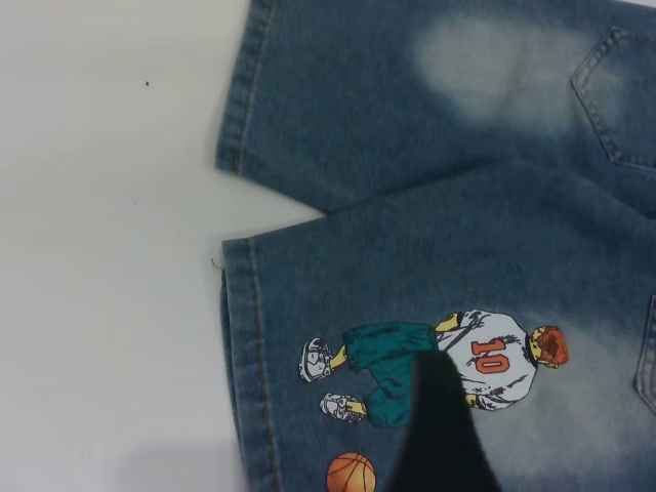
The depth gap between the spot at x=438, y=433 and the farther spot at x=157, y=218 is 243mm.
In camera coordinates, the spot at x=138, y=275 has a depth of 328mm.
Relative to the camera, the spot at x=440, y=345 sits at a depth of 322mm.
